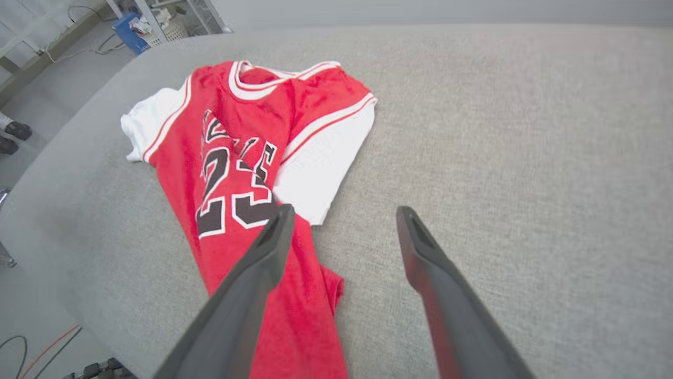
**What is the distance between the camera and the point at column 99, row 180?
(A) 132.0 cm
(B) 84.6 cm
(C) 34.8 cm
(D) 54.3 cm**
C

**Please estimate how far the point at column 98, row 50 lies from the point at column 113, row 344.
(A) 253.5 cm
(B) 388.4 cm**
A

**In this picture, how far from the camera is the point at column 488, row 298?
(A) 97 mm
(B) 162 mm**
B

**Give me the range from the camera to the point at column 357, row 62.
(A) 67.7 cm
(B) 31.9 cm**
B

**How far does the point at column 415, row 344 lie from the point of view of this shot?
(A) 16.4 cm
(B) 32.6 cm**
A

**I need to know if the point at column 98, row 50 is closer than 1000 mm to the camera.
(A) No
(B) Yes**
A

